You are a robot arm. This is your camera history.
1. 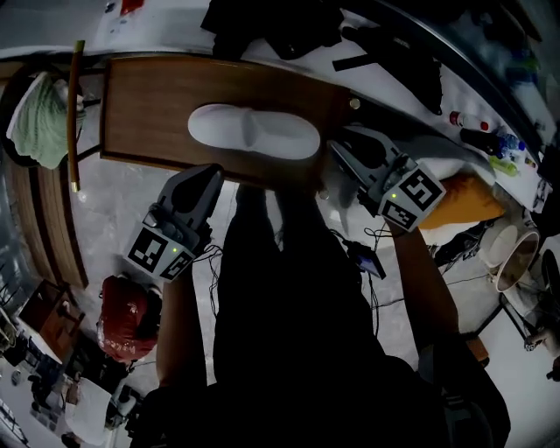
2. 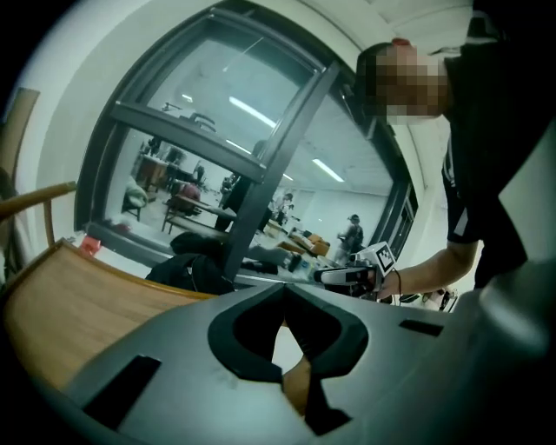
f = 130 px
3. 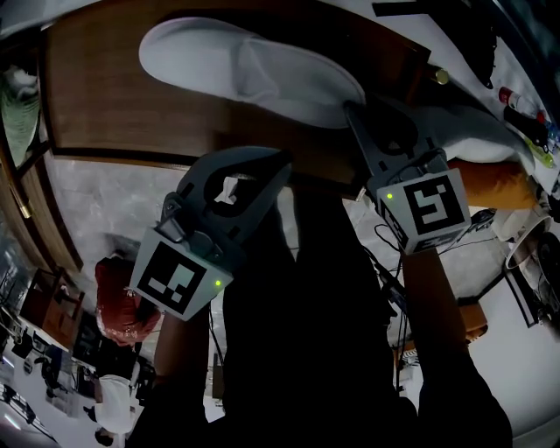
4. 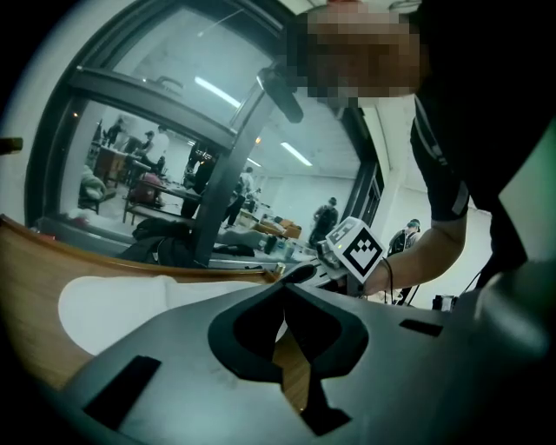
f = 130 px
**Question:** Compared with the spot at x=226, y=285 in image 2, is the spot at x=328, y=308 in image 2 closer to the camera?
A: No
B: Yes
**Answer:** B

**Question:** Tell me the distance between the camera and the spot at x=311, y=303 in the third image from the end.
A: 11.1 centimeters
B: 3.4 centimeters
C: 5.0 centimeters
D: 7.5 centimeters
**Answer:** D

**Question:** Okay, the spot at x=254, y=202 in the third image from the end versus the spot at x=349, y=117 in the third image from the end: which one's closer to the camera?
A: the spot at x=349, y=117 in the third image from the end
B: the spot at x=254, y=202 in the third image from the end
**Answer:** B

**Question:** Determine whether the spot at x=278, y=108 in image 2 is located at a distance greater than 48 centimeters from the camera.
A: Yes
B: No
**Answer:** A

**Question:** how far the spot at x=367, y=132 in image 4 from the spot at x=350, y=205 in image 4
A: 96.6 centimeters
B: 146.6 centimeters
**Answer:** A

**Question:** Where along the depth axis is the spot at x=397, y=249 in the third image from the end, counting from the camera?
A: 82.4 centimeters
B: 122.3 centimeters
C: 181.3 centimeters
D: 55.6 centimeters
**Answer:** C

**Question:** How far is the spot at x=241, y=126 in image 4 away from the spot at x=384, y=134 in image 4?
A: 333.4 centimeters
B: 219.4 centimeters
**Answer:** B

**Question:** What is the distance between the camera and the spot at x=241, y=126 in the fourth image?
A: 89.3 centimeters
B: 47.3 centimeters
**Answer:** B

